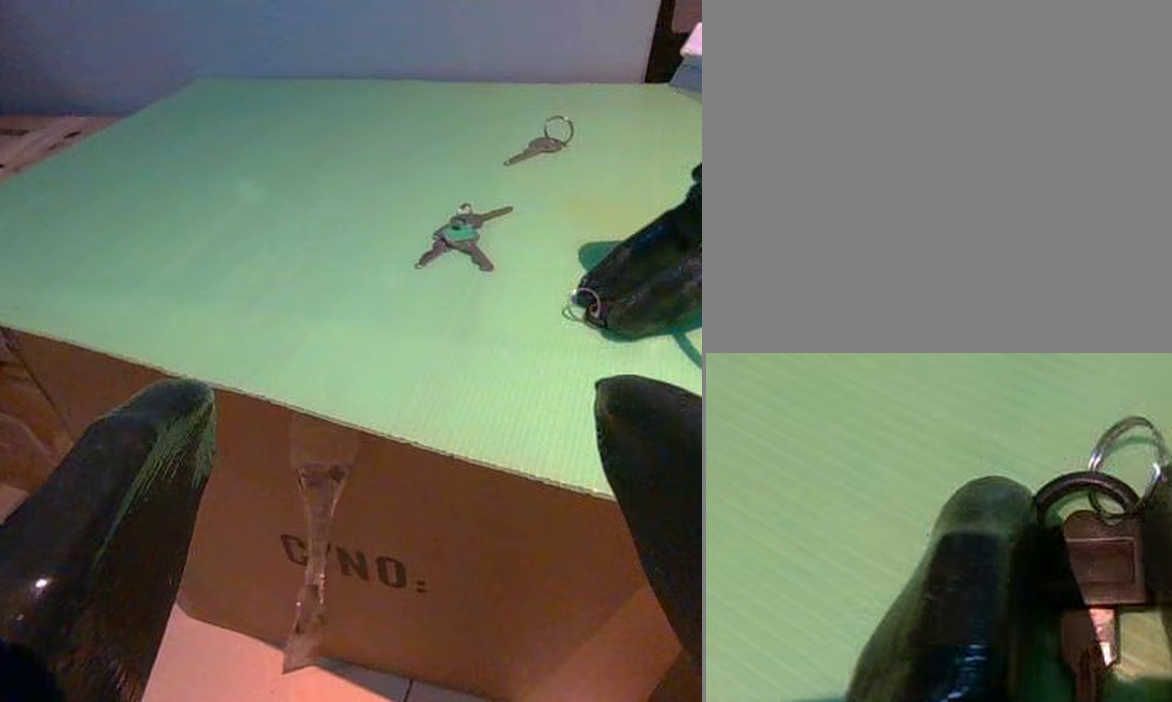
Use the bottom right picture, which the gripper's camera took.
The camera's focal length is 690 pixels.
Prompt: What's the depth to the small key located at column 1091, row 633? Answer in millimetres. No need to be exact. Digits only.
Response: 107

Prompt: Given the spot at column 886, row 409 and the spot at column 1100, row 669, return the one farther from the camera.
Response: spot at column 886, row 409

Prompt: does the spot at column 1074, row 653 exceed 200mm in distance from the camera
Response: nope

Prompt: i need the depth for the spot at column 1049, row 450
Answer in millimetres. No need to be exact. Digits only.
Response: 113

